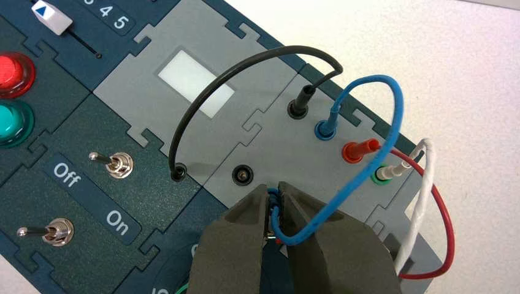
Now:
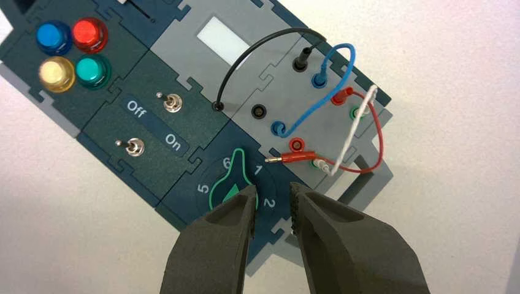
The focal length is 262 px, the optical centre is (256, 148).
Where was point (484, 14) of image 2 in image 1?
[500, 51]
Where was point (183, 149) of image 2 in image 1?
[131, 233]
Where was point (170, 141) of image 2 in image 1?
[113, 222]
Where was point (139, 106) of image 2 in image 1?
[71, 171]
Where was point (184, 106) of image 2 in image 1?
[136, 170]
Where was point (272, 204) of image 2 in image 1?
out of view
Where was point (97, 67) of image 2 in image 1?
[13, 116]
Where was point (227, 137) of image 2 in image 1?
[197, 213]
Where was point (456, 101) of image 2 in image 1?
[487, 150]
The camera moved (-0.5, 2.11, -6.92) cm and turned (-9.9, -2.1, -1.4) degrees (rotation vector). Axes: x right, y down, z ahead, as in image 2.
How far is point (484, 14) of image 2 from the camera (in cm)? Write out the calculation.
Same point in image 1: (500, 51)
Lens distortion: small
Without the rotation = (500, 51) rotated by (9.9, 2.1, 1.4) degrees = (544, -2)
Disparity in x = 544 - 484 = 60 px
Pixels from centre = 544 - 256 = 288 px
Depth = (focal length · move right - pixels from centre · move ahead) / disparity = (262 · (-0.5) - 288 · (-6.92)) / 60 = (-131 - (-1992.96)) / 60 = 1861.96 / 60 = 31.0 cm
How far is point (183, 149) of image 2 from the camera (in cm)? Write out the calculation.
Same point in image 1: (131, 233)
Lens distortion: small
Without the rotation = (131, 233) rotated by (9.9, 2.1, 1.4) degrees = (146, 181)
Disparity in x = 146 - 183 = -37 px
Pixels from centre = 146 - 256 = -110 px
Depth = (focal length · move right - pixels from centre · move ahead) / disparity = (262 · (-0.5) - (-110) · (-6.92)) / (-37) = (-131 - 761.2) / (-37) = -892.2 / (-37) = 24.1 cm
